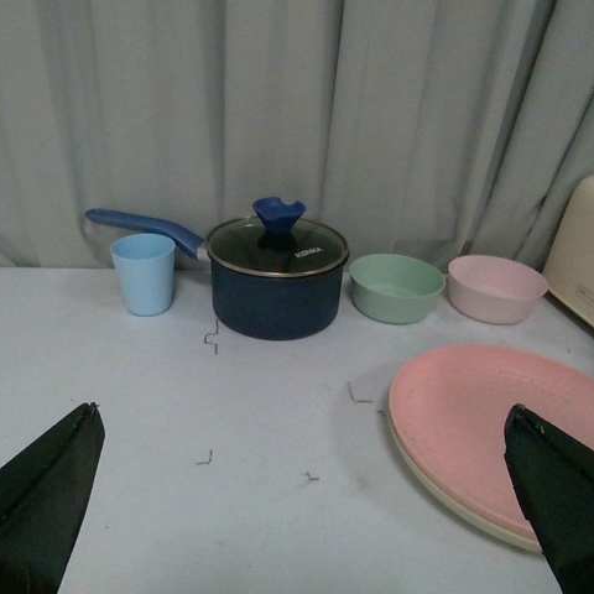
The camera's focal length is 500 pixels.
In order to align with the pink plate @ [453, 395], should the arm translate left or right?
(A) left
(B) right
(B) right
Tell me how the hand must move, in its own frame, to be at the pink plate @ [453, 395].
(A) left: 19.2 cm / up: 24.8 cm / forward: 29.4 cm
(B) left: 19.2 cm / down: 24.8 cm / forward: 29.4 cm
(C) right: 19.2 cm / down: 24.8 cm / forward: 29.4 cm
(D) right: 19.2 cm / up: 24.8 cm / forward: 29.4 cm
(C) right: 19.2 cm / down: 24.8 cm / forward: 29.4 cm
